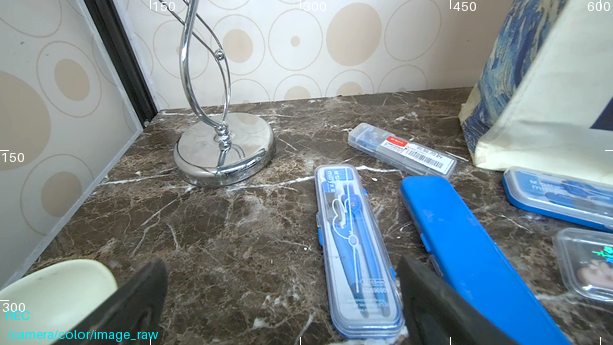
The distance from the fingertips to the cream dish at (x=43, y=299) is 7.1 inches.
